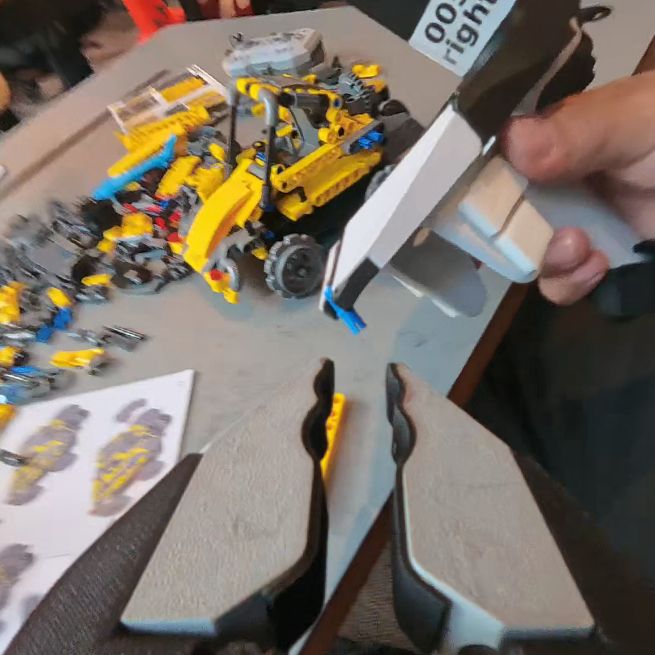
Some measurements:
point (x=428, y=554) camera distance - 6.7cm
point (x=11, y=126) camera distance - 199.6cm
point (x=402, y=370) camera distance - 12.3cm
